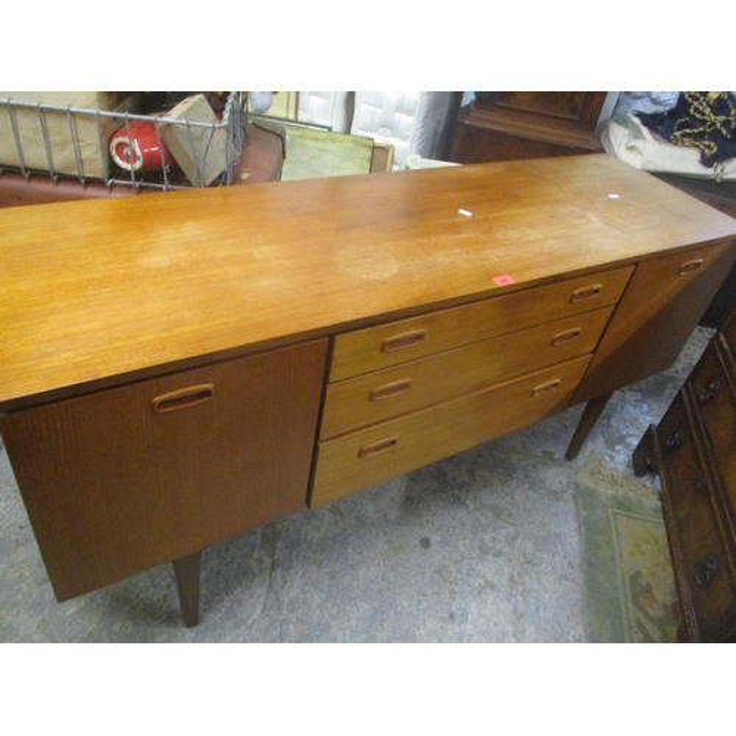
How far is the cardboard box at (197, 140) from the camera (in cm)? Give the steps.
Opposite edges: (176, 105), (220, 175)
Actual span ≈ 18.6 cm
Span in pixels = sqrt((220 - 176)^2 + (175 - 105)^2) = 83 px
Focal length ≈ 580 px
Distance = focal length * actual span / span in pixels = 580 * 18.6 / 83 = 130.0 cm
